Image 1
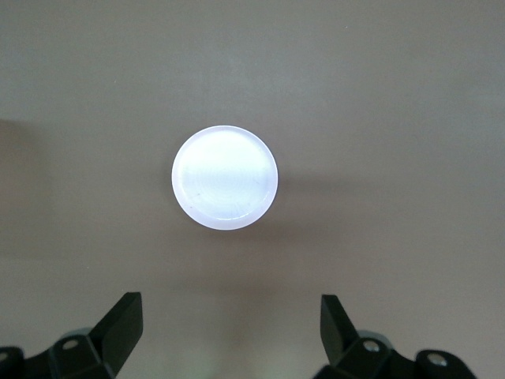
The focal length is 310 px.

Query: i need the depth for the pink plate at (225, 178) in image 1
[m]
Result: 0.545 m
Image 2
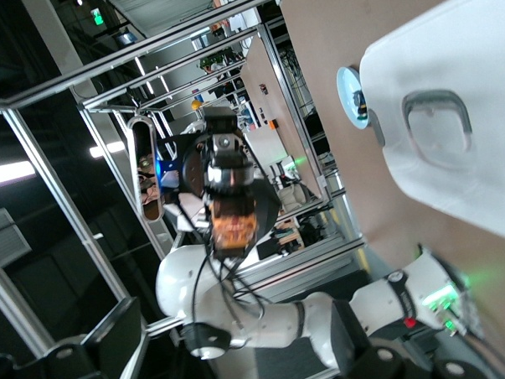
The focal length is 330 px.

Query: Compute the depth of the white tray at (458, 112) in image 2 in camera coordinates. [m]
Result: 0.319 m
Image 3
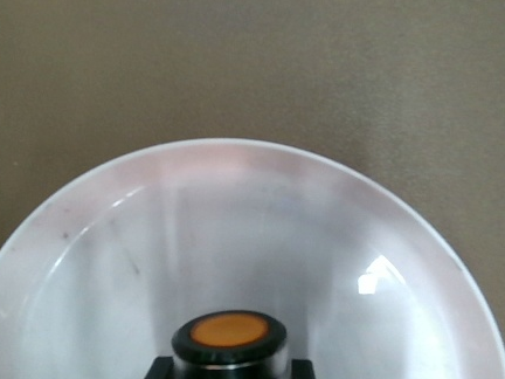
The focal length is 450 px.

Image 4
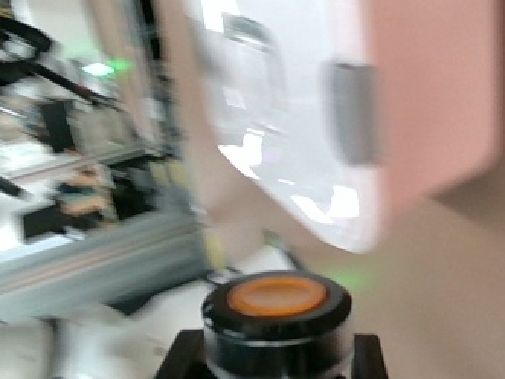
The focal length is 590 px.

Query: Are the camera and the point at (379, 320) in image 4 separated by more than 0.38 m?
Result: yes
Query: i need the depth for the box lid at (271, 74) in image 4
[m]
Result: 0.458 m
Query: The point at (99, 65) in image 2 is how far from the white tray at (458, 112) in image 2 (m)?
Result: 1.396 m
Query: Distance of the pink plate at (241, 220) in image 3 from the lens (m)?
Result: 0.152 m
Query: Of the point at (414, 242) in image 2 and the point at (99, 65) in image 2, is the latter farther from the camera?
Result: yes
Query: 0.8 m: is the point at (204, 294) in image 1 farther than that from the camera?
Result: no
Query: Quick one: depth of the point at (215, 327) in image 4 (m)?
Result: 0.132 m
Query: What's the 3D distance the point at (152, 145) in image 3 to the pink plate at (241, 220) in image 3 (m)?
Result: 0.041 m
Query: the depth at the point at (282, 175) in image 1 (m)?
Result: 0.548 m
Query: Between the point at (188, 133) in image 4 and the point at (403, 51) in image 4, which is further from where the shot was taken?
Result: the point at (188, 133) in image 4
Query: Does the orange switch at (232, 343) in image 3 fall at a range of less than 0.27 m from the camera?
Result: yes
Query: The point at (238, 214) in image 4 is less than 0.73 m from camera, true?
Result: no
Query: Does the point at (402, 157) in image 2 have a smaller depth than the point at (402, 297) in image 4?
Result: yes
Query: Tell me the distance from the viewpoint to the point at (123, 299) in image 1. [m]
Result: 0.145 m
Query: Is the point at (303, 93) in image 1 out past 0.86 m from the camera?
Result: no
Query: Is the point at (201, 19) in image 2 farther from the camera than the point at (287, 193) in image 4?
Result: yes
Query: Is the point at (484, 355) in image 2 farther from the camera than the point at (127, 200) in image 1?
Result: yes
